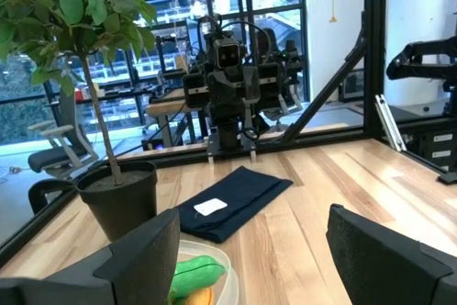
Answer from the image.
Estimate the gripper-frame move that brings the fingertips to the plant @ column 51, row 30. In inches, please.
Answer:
left 8.8; up 3.6; forward 12.0
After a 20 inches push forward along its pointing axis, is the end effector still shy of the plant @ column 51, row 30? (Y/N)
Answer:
N
